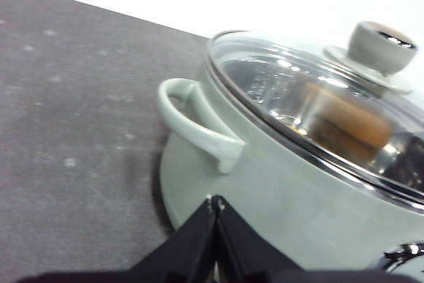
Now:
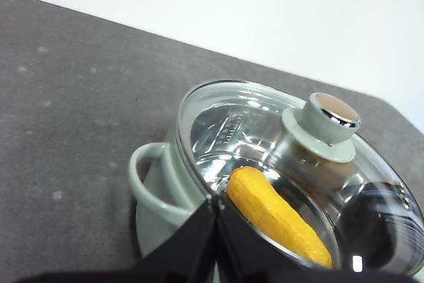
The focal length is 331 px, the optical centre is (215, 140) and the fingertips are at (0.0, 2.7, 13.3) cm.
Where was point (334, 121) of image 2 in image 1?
[391, 41]
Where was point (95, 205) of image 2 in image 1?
[112, 173]
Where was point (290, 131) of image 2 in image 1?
[339, 62]
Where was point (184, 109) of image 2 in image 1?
[213, 50]
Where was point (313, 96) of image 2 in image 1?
[364, 22]
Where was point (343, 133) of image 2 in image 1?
[401, 57]
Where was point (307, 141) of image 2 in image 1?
[360, 69]
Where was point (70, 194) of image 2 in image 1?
[84, 162]
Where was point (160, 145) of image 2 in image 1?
[189, 82]
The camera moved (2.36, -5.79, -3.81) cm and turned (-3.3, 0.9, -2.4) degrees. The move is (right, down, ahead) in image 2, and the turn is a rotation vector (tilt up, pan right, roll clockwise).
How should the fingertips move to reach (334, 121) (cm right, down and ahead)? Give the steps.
In image 1: (391, 41)
Lens distortion: small
Without the rotation = (391, 41) rotated by (3.3, -0.9, 2.4) degrees = (392, 28)
Disparity in y = 28 - 121 = -93 px
Pixels from centre = 28 - 140 = -112 px
Depth = (focal length * move down - pixels from centre * move ahead) / disparity = (331 * (-5.79) - (-112) * (-3.81)) / (-93) = (-1916.49 - 426.72) / (-93) = -2343.21 / (-93) = 25.2 cm
Right of the camera = (x - centre x) * depth / focal length = (334 - 215) * 25.2 / 331 = 9.1 cm
Down from the camera = (y - centre y) * depth / focal length = (121 - 140) * 25.2 / 331 = -1.4 cm
Offset = (right, down, depth) - fingertips = (9.1, -1.4, 25.2) - (0.0, 2.7, 13.3) = (9.1, -4.1, 11.9) cm
Is that point where the fingertips would close? no
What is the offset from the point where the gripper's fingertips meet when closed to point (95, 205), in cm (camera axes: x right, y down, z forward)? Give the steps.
In image 1: (112, 173)
Lens distortion: small
Without the rotation = (112, 173) rotated by (3.3, -0.9, 2.4) degrees = (106, 150)
Disparity in y = 150 - 205 = -55 px
Pixels from centre = 150 - 140 = 10 px
Depth = (focal length * move down - pixels from centre * move ahead) / disparity = (331 * (-5.79) - 10 * (-3.81)) / (-55) = (-1916.49 - (-38.1)) / (-55) = -1878.39 / (-55) = 34.2 cm
Right of the camera = (x - centre x) * depth / focal length = (95 - 215) * 34.2 / 331 = -12.4 cm
Down from the camera = (y - centre y) * depth / focal length = (205 - 140) * 34.2 / 331 = 6.7 cm
Offset = (right, down, depth) - fingertips = (-12.4, 6.7, 34.2) - (0.0, 2.7, 13.3) = (-12.4, 4.0, 20.9) cm
Is that point where the fingertips would close? no
